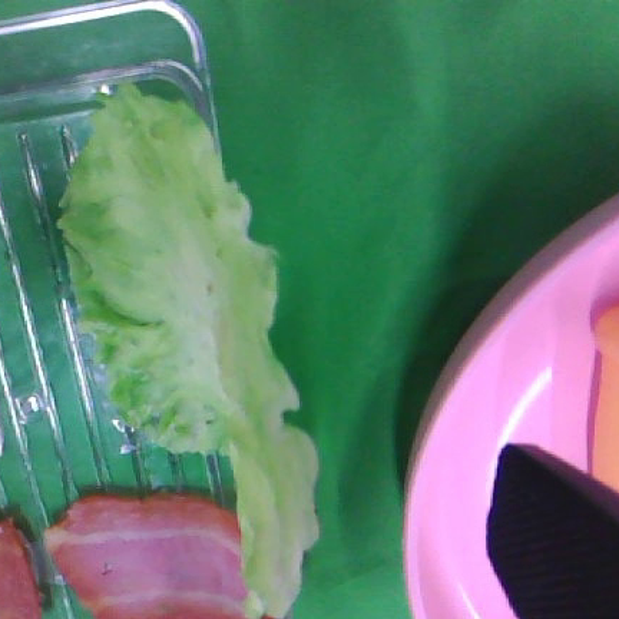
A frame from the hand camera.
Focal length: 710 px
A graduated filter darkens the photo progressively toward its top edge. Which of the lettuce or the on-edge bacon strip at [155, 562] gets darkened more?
the lettuce
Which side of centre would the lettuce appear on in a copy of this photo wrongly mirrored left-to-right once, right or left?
right
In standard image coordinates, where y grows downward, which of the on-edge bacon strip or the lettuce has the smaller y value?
the lettuce
